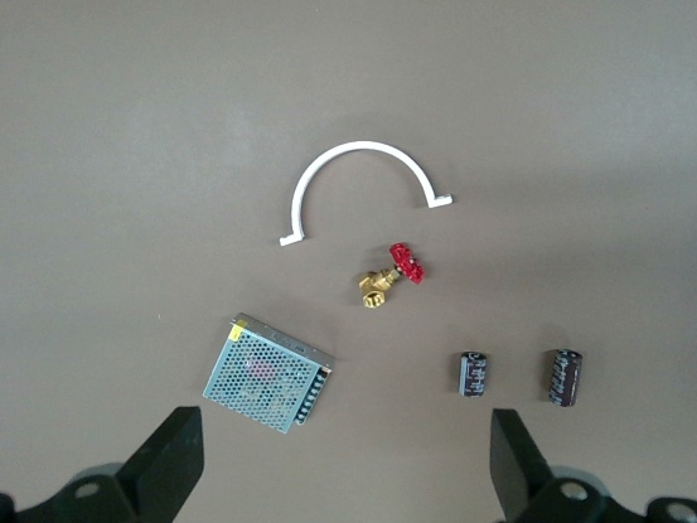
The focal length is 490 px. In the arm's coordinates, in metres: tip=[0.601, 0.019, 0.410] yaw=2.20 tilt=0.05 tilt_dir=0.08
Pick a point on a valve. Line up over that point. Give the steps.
Valve: at (374, 284)
Going straight down, the gripper lands at: (377, 258)
Error right in the picture: about -0.003 m
Error up in the picture: about -0.025 m
Picture right, in the arm's axes = (cos(yaw), sin(yaw)) = (cos(2.20), sin(2.20)) = (-0.589, 0.808)
Picture up, in the arm's axes = (-sin(yaw), cos(yaw)) = (-0.808, -0.589)
Move = error right * picture right + error up * picture up = -0.003 * (-0.589, 0.808) + (-0.025) * (-0.808, -0.589) = (0.022, 0.012) m
Target = tip + move = (0.601, 0.019) + (0.022, 0.012) = (0.623, 0.031) m
Distance to move = sqrt(0.022^2 + 0.012^2) = 0.025 m
Already lined up (within 0.02 m)? 0.025 >= 0.02, so no
